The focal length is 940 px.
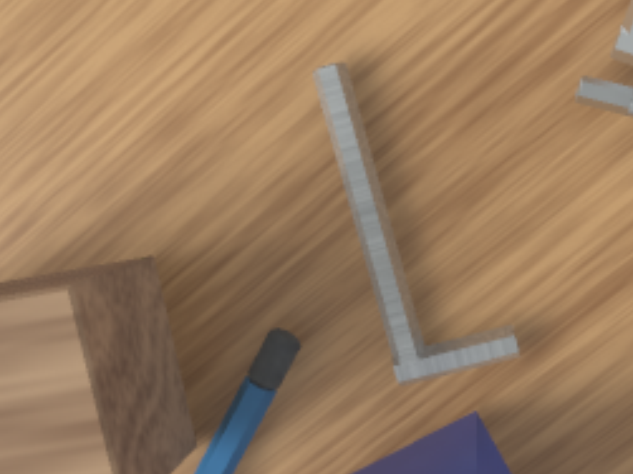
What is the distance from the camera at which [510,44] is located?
18.5cm

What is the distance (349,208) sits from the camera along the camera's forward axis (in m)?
0.194

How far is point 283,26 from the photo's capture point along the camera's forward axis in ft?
0.630

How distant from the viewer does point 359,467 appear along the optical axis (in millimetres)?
199

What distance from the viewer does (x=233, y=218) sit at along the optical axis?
19.8 cm

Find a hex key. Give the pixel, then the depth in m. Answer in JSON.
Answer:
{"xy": [387, 255], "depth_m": 0.187}

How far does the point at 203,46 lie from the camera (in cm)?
19.5

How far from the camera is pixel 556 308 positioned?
189 mm
